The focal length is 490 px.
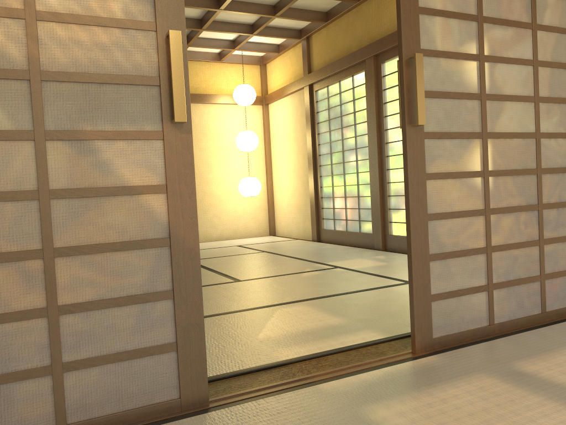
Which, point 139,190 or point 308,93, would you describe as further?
point 308,93

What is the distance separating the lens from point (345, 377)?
1.91 metres

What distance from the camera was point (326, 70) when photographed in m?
6.45

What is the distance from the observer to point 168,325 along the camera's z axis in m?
1.67

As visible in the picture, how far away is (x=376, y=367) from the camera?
78.6 inches

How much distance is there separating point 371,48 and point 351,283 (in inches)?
119

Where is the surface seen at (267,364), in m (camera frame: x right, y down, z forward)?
(-0.07, 0.65, 2.11)

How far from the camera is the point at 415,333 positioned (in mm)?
2134

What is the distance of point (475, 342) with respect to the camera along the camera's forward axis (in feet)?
7.34

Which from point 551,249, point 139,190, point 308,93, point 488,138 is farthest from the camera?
point 308,93

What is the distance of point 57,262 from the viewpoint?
1520mm

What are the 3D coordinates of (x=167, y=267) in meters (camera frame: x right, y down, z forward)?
(-0.39, 0.19, 1.67)

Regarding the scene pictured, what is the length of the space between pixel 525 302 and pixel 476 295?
34 centimetres

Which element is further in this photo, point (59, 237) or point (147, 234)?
point (147, 234)

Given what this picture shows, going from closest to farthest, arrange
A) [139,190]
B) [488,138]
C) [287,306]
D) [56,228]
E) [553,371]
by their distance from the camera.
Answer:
[56,228], [139,190], [553,371], [488,138], [287,306]

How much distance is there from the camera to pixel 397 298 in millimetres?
3197

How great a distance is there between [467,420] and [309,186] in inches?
224

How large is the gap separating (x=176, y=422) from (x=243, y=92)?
6369mm

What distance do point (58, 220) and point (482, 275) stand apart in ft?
6.05

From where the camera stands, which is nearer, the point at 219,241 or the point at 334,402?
the point at 334,402

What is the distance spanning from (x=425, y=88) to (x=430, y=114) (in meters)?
0.12

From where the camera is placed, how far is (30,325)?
1490 millimetres

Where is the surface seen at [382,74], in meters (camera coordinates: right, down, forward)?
(1.12, -1.55, 5.53)
